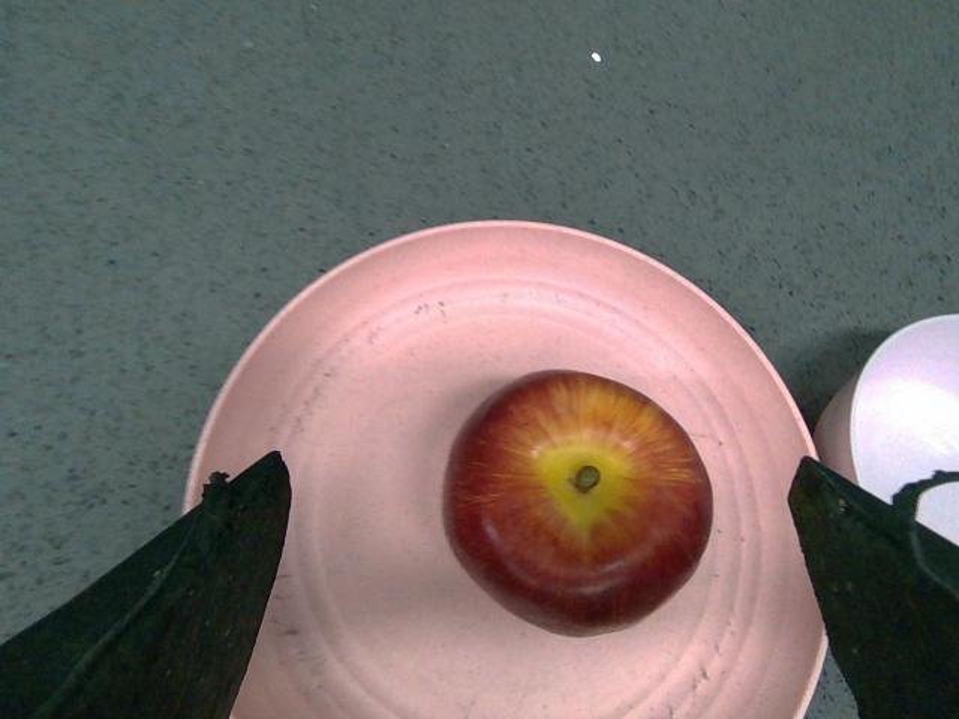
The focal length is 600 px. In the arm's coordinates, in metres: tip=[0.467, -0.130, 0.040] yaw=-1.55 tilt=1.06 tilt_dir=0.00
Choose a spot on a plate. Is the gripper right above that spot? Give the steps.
Plate: pixel (361, 381)
Going straight down, the gripper lands at: (502, 567)
Error right in the image ≈ -0.052 m
Error up in the image ≈ 0.081 m
Image right, in the arm's axes = (cos(yaw), sin(yaw)) = (cos(-1.55), sin(-1.55)) = (0.021, -1.000)
Image up, in the arm's axes = (-sin(yaw), cos(yaw)) = (1.000, 0.021)
Move = error right × image right + error up × image up = -0.052 × (0.021, -1.000) + 0.081 × (1.000, 0.021) = (0.080, 0.054) m
Goal = tip + move = (0.467, -0.130) + (0.080, 0.054) = (0.547, -0.076) m
Distance to move = √(0.080² + 0.054²) = 0.097 m
Lined up (within 0.02 m)? 0.097 ≥ 0.02, so no
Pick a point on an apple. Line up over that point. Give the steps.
Apple: pixel (577, 490)
Going straight down, the gripper lands at: (502, 567)
Error right in the image ≈ 0.019 m
Error up in the image ≈ 0.019 m
Image right, in the arm's axes = (cos(yaw), sin(yaw)) = (cos(-1.55), sin(-1.55)) = (0.021, -1.000)
Image up, in the arm's axes = (-sin(yaw), cos(yaw)) = (1.000, 0.021)
Move = error right × image right + error up × image up = 0.019 × (0.021, -1.000) + 0.019 × (1.000, 0.021) = (0.019, -0.019) m
Goal = tip + move = (0.467, -0.130) + (0.019, -0.019) = (0.486, -0.149) m
Distance to move = √(0.019² + (-0.019)²) = 0.027 m
Already lined up (within 0.02 m)? 0.027 ≥ 0.02, so no
